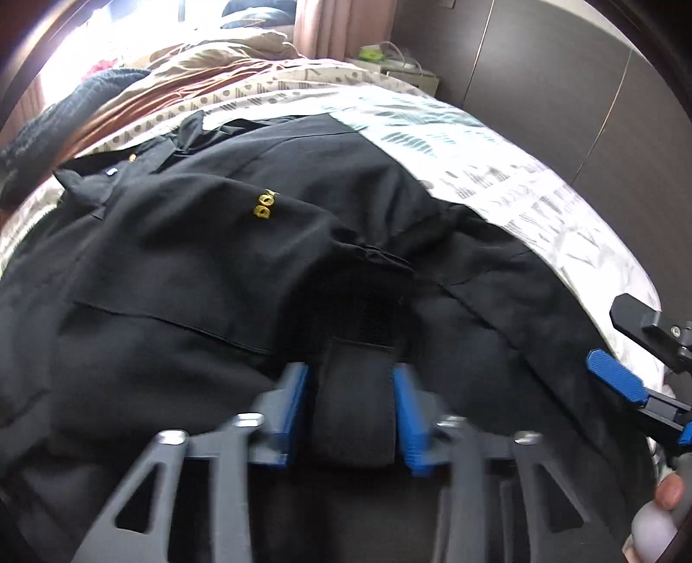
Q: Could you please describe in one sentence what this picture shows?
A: A black garment with small yellow lettering is spread out on a bed with a patterned cover, with a gripper with blue pads in the foreground and part of another gripper at the right edge.
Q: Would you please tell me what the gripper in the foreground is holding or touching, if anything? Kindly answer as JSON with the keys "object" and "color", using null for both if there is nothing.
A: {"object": "part of a garment", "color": "black"}
Q: Would you say the point at (565, 358) is behind the point at (353, 407), depth-wise, from the camera's view?
A: yes
